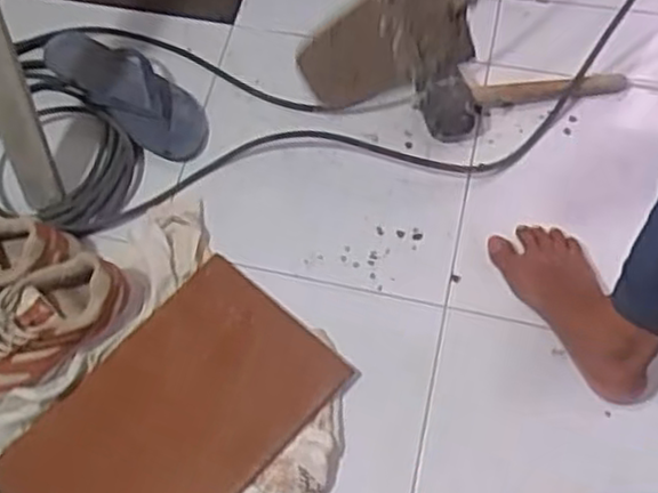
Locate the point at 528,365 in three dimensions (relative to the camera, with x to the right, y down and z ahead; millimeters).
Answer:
(251, 151, 1036)

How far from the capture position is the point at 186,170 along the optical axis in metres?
1.144

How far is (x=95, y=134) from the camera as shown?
121.7cm

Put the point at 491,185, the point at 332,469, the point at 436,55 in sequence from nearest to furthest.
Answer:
the point at 436,55 → the point at 332,469 → the point at 491,185

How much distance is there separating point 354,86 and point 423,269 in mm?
464

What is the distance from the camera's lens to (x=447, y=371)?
40.01 inches

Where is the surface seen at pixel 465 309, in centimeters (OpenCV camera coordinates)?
(17.5, 8.2, 105.0)

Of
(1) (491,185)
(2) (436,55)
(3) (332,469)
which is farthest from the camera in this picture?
(1) (491,185)

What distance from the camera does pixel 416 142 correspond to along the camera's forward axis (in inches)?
45.63

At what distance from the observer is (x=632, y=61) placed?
3.960 ft

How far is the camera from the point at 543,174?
1140 millimetres

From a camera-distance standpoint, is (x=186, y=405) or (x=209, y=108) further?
(x=209, y=108)

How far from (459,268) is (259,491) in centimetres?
38.7

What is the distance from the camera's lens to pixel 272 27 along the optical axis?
50.13 inches

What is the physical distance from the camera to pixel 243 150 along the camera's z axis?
3.805 ft

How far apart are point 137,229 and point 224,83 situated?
0.277 metres

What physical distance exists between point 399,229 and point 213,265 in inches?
10.08

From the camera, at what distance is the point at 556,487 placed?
3.201ft

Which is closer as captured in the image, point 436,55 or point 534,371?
point 436,55

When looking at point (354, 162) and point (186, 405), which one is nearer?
point (186, 405)

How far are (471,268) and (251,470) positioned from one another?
387 millimetres

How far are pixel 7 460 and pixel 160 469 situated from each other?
186 mm

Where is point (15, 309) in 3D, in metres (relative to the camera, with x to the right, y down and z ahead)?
(-0.373, 0.075, 0.933)
